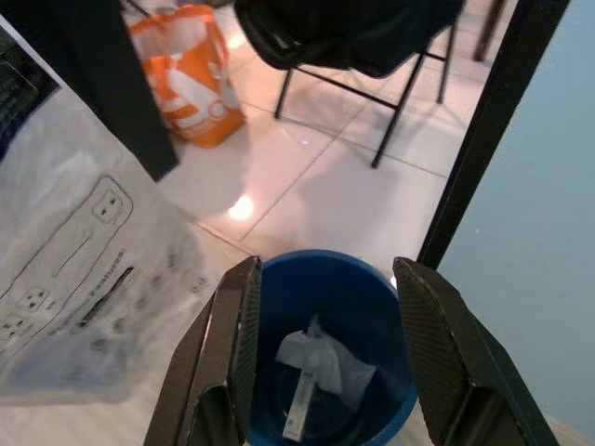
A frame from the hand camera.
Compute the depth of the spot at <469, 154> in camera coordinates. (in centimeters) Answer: 39.1 centimeters.
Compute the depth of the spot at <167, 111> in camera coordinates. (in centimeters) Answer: 111.4 centimeters.
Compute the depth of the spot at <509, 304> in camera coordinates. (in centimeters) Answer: 51.5 centimeters.
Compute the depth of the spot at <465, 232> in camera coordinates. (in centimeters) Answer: 47.2 centimeters.
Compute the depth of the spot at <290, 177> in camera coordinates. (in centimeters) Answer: 113.3 centimeters.
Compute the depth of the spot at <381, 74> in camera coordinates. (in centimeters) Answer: 83.6 centimeters.
